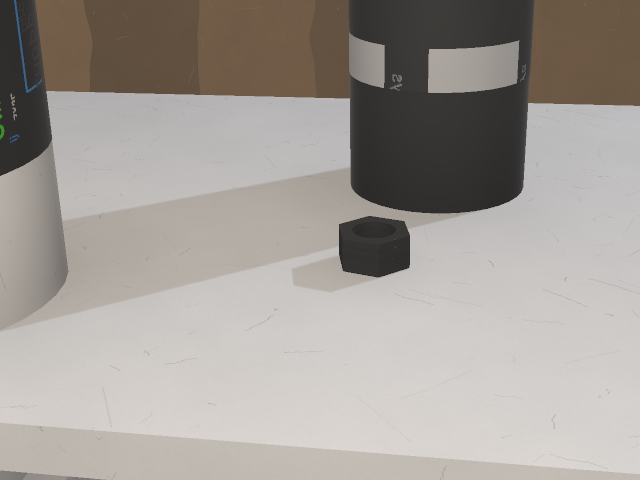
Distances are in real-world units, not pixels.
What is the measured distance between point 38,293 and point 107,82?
0.51m

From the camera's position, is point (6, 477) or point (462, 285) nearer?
point (462, 285)

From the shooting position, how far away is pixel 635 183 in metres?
0.36

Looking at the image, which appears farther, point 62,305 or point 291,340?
point 62,305

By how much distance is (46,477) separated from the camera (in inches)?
22.15

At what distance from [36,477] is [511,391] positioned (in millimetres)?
393

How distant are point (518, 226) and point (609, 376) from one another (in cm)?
9.3

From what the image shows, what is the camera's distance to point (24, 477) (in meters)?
0.56

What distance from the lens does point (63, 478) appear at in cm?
56.2

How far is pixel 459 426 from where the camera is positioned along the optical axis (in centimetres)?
22.3

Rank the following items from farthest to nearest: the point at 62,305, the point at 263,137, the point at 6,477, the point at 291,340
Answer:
1. the point at 6,477
2. the point at 263,137
3. the point at 62,305
4. the point at 291,340

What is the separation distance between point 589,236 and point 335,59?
1.506ft

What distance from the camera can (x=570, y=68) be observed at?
75.1 centimetres

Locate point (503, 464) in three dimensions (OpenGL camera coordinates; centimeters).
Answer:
(3.7, -4.5, -21.0)

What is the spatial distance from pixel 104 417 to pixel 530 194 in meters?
0.18

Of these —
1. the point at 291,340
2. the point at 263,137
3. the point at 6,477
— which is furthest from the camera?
the point at 6,477

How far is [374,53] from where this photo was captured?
1.076 ft

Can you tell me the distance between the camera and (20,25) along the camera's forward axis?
0.26m

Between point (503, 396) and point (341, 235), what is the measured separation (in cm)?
8.0

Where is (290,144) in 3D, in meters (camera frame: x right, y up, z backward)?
(-0.012, 0.037, -0.410)

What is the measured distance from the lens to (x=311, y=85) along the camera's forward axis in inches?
29.95

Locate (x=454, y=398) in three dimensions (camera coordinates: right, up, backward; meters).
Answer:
(0.030, -0.035, -0.234)

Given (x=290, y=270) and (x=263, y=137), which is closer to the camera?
(x=290, y=270)
